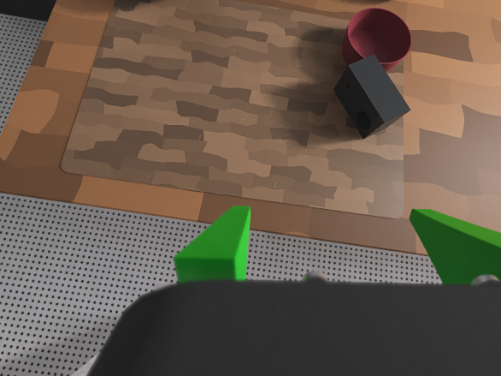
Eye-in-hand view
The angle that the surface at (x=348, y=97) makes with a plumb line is 0 deg.
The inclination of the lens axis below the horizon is 80 deg.
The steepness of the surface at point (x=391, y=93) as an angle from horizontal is 0 deg.
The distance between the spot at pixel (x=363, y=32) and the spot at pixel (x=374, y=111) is 15 cm.
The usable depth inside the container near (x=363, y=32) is 3 cm.
